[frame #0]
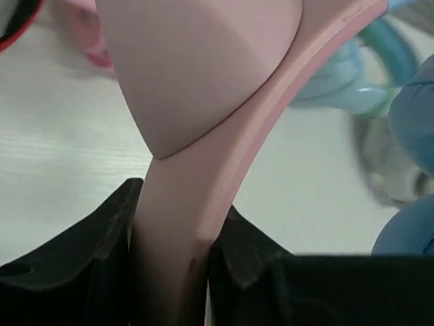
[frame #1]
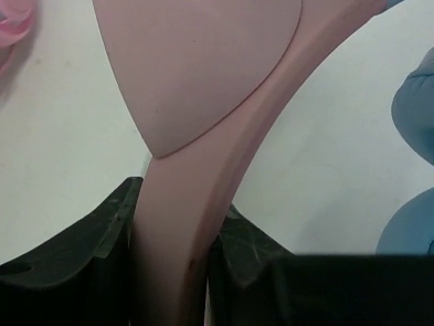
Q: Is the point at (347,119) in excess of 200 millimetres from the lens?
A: Yep.
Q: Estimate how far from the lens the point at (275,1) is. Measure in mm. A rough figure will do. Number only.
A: 87
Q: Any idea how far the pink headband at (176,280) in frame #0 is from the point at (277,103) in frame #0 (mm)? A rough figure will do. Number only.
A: 42
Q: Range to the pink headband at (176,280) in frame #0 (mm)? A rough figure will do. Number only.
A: 91
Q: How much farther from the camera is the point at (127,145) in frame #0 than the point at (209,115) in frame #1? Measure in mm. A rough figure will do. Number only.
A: 352
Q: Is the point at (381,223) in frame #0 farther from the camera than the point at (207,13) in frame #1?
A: Yep.
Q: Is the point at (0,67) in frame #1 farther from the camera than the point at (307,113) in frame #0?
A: Nope.
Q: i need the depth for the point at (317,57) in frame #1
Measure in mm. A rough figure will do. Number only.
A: 84
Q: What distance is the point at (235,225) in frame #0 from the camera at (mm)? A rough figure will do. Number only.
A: 101
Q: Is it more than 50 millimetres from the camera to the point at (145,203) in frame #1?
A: Yep.
